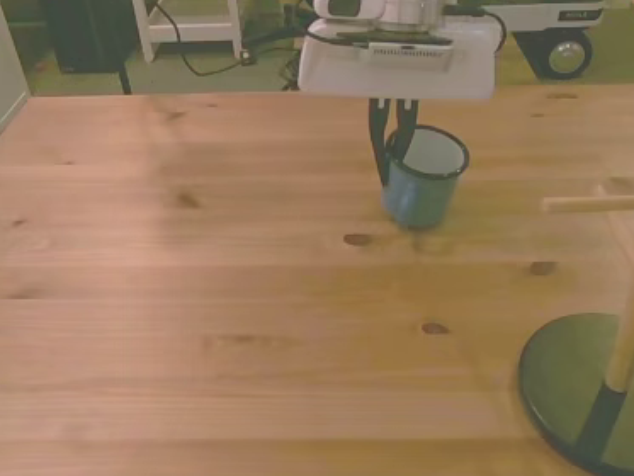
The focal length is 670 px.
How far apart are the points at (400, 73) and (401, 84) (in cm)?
1.1
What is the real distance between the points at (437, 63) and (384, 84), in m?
0.06
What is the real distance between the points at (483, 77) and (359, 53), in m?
0.13
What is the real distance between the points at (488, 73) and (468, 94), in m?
0.03
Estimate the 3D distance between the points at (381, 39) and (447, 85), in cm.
8.3
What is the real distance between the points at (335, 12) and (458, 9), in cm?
12.6
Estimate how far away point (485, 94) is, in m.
0.68
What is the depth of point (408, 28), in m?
0.64
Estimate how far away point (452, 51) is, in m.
0.67
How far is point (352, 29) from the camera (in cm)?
64.7
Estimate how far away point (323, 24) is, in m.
0.65
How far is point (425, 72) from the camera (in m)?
0.67
